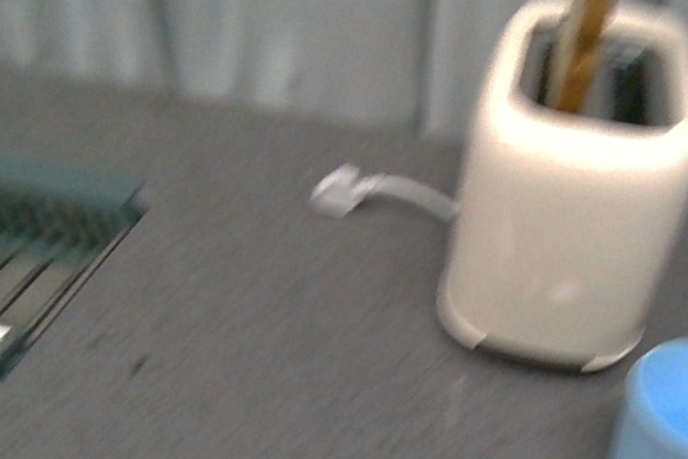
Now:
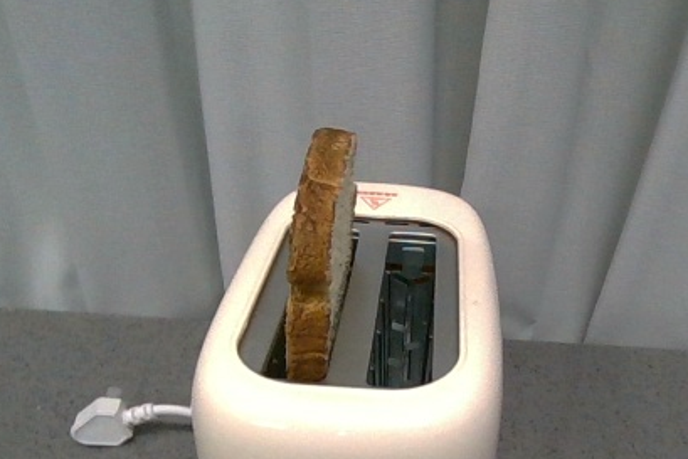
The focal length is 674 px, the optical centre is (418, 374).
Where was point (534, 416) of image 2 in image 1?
[687, 233]
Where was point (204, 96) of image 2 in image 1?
out of view
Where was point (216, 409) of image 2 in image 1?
[499, 135]
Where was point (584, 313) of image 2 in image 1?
out of view
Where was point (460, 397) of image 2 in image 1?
[678, 145]
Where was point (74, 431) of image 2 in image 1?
[316, 195]
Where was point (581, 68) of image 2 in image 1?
out of view
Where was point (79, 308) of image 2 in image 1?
[301, 108]
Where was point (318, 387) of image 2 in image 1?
[578, 124]
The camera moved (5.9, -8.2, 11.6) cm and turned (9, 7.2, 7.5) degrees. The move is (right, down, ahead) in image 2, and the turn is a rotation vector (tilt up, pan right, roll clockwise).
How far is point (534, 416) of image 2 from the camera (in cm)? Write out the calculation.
Match in image 1: (687, 233)
Lens distortion: small
Without the rotation = (687, 233) rotated by (-9, -7.2, -7.5) degrees = (576, 318)
Disparity in y = 318 − 416 = -98 px
Pixels from centre = 318 − 374 = -56 px
Depth = (focal length × move down − pixels from centre × move ahead) ÷ disparity = (674 × (-8.2) − (-56) × 11.6) ÷ (-98) = (-5526.8 − (-649.6)) ÷ (-98) = -4877.2 ÷ (-98) = 49.8 cm
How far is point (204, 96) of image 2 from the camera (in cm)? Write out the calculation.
Match in image 1: out of view, so can't triangulate
Depth by eye ≈ 45.8 cm
